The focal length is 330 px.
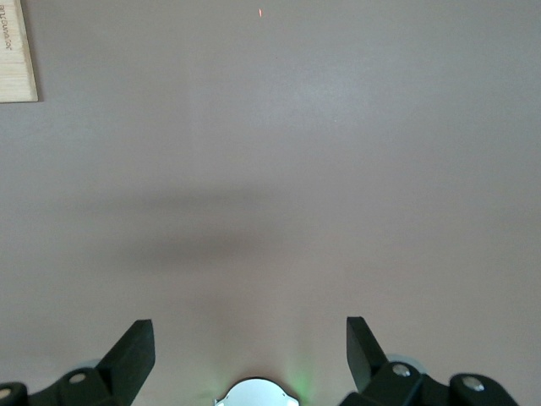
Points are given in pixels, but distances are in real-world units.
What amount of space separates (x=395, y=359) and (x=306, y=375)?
198 mm

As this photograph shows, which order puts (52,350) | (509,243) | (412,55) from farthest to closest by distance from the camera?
(52,350)
(509,243)
(412,55)

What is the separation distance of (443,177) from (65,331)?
2.785ft

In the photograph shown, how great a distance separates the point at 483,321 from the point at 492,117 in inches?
16.74

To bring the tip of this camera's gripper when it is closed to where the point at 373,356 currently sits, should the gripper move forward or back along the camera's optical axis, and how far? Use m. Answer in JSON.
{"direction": "back", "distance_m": 0.049}

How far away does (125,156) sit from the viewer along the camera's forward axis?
62.4 cm

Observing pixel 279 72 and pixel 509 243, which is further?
pixel 509 243

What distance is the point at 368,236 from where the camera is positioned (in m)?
0.66

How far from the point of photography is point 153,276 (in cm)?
67.5

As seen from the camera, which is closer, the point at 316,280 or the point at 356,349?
the point at 356,349

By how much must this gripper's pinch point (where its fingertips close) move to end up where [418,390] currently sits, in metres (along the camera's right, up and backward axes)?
(0.054, 0.004, 0.067)

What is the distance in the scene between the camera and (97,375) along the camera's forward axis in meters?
0.11

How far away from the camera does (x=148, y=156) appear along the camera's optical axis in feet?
2.05

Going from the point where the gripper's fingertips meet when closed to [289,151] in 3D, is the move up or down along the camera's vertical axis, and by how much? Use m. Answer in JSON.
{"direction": "up", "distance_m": 0.159}

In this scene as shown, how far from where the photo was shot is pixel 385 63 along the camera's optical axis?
0.59 m

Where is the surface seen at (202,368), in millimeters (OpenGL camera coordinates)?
(-156, -364, -721)

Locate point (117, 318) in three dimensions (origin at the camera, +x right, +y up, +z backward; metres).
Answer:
(-0.333, -0.244, -0.695)

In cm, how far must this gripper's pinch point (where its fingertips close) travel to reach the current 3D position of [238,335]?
58.7

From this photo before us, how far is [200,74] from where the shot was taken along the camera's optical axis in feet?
1.95

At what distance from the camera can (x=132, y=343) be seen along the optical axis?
12.6 centimetres

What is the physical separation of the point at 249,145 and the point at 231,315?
0.36m

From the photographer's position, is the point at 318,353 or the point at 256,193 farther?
the point at 318,353

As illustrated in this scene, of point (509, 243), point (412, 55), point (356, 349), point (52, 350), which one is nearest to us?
point (356, 349)

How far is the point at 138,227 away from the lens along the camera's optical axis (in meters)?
0.65

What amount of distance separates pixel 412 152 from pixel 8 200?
79.7 centimetres

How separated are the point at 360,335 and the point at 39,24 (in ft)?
2.40

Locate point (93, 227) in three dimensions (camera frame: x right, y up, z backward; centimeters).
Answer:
(-36.0, -4.7, -65.4)
